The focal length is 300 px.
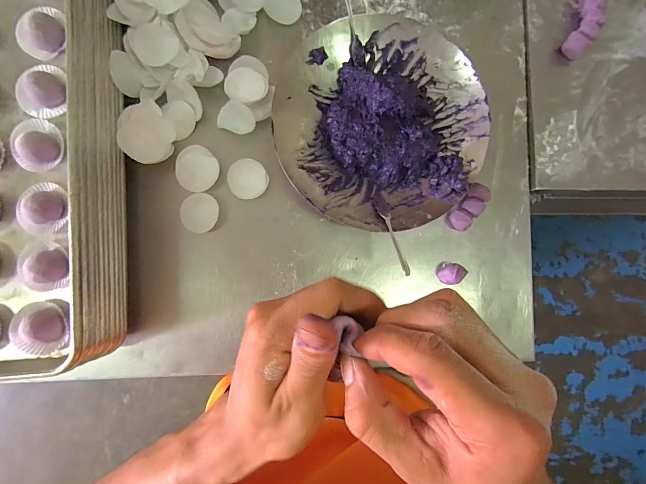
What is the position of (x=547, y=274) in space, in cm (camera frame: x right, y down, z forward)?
(110.7, 16.2, 149.5)

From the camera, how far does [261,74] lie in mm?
471

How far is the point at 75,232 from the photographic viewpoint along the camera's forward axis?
348 mm

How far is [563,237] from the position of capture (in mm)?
1423

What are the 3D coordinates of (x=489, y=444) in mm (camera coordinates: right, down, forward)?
(61, 73, 110)

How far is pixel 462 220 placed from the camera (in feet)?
1.58

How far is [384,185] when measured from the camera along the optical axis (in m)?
0.47

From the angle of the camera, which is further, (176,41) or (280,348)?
(176,41)

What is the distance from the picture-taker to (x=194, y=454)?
187mm

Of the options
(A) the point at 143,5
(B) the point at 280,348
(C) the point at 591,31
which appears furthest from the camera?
(C) the point at 591,31

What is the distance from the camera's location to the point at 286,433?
15.6cm

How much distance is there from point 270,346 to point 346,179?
0.36 metres

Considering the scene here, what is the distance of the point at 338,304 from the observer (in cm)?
15.7

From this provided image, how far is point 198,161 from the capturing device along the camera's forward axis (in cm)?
46.0

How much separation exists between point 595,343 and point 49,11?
2.19 meters

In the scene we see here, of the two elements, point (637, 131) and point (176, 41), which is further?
point (637, 131)

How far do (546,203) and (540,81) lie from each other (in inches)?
42.21

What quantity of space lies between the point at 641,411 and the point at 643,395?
95mm

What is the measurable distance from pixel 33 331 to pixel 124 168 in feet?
0.76

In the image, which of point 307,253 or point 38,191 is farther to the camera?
point 307,253

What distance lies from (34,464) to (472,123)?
1925mm

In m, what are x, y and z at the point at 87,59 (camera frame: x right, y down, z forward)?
(-0.293, -0.226, 0.380)

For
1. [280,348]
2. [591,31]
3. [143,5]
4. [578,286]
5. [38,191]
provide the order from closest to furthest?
1. [280,348]
2. [38,191]
3. [143,5]
4. [591,31]
5. [578,286]
